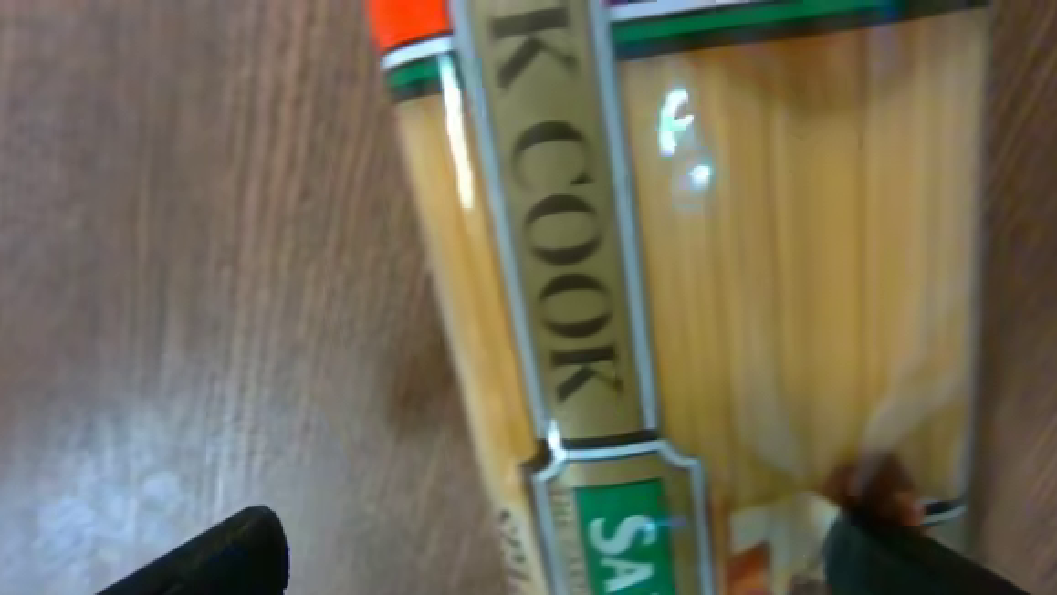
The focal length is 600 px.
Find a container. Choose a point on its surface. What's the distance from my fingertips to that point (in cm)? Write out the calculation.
Where the fingertips would meet: at (563, 539), depth ≈ 9.5 cm
Container: at (692, 163), depth ≈ 7.0 cm
Ahead = object depth - fingertip depth = 7.0 - 9.5 = -2.5 cm
Right of the fingertips ≈ 1.6 cm
Down from the fingertips ≈ -5.3 cm
Distance = √(ahead² + right² + down²) = √((-2.5)² + 1.6² + (-5.3)²) = 6.1 cm
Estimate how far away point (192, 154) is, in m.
0.097
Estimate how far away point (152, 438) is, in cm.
11.4
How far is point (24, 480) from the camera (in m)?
0.115
